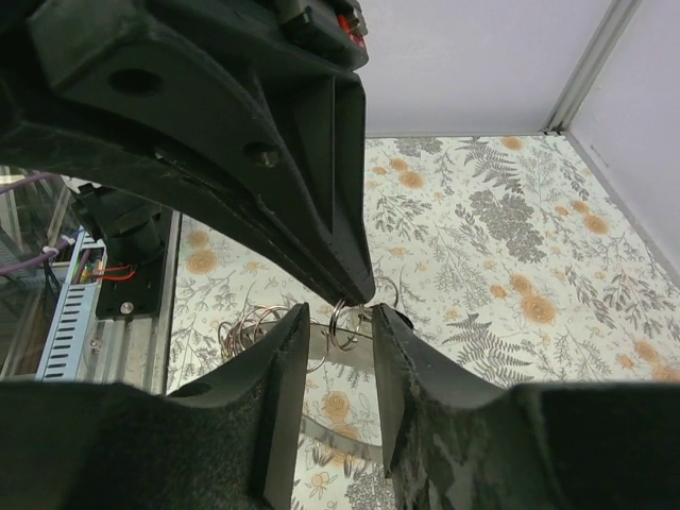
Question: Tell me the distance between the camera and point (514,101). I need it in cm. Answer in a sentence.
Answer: The camera is 81.0 centimeters from point (514,101).

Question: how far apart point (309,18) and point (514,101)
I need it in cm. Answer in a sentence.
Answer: My estimate is 83.0 centimeters.

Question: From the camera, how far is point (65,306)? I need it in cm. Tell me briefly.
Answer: Around 49.0 centimeters.

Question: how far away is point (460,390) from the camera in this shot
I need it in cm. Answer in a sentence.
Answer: I'd estimate 7.5 centimeters.

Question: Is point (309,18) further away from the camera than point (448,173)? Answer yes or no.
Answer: no

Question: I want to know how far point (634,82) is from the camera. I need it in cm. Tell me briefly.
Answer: About 68.4 centimeters.

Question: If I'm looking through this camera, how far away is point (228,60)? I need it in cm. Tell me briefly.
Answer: Around 8.9 centimeters.

